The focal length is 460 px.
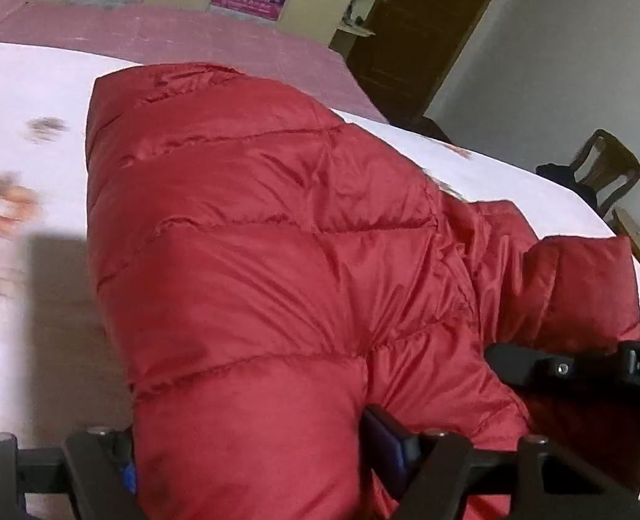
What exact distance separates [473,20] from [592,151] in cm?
141.1

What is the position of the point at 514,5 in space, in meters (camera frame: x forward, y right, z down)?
(2.772, 1.433, -1.858)

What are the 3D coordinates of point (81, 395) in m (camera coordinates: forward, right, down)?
(0.217, -0.128, 0.072)

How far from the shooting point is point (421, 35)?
2.944 meters

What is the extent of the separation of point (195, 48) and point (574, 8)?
8.058 ft

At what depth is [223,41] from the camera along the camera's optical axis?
1503 millimetres

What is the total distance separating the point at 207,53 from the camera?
1373 millimetres

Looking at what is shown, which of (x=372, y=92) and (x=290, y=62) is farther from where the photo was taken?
(x=372, y=92)

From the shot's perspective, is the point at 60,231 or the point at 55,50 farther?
the point at 55,50

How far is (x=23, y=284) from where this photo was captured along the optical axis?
0.814ft

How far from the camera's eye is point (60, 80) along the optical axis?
0.446 metres

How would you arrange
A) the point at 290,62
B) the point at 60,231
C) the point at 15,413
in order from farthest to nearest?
the point at 290,62, the point at 60,231, the point at 15,413

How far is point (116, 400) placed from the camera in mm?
225

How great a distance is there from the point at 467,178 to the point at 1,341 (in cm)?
70.8

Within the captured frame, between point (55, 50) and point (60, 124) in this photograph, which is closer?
point (60, 124)

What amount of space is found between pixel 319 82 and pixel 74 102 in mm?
1239

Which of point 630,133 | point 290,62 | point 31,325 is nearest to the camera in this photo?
point 31,325

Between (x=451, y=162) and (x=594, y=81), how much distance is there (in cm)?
224.3

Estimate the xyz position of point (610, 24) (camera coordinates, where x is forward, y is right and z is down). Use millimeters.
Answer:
(2103, 1767, -1448)

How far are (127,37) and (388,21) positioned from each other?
209.1cm

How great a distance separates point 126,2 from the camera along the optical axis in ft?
6.228

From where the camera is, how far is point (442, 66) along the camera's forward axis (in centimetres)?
317.4

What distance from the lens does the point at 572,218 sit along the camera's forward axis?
2.942 feet
